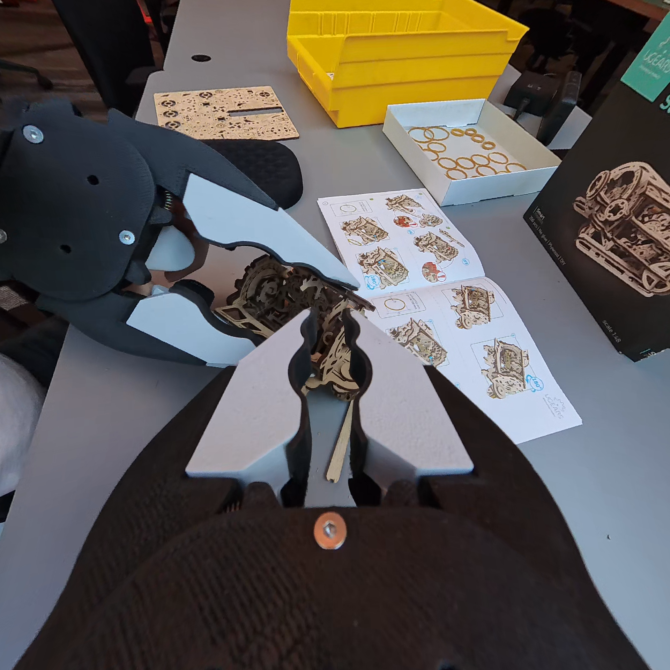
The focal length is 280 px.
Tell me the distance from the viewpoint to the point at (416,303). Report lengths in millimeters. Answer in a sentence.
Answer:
The point at (416,303) lies at roughly 260mm from the camera.
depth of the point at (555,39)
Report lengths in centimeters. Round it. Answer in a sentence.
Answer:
The estimated depth of the point at (555,39) from the camera is 177cm.
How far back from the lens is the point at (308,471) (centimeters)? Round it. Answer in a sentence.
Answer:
Relative to the camera, the point at (308,471) sits at a depth of 19cm.
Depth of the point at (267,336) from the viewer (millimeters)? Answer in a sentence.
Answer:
The point at (267,336) has a depth from the camera of 171mm.
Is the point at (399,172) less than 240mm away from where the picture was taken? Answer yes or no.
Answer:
No.
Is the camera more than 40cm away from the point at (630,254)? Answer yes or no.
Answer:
No.
